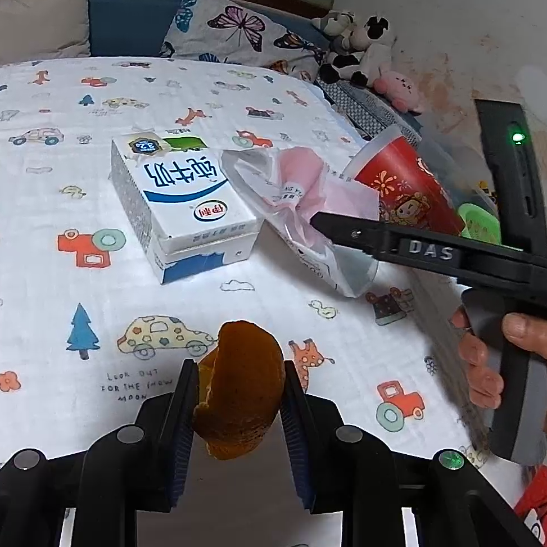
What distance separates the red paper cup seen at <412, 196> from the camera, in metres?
The camera is 0.271 metres from the red paper cup seen at <412, 196>.
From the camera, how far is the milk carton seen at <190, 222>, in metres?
Depth: 0.186 metres.
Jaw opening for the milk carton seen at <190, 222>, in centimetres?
Around 6.7 centimetres, I'd say.
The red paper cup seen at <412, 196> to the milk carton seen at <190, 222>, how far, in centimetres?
Best guess: 20.4 centimetres.
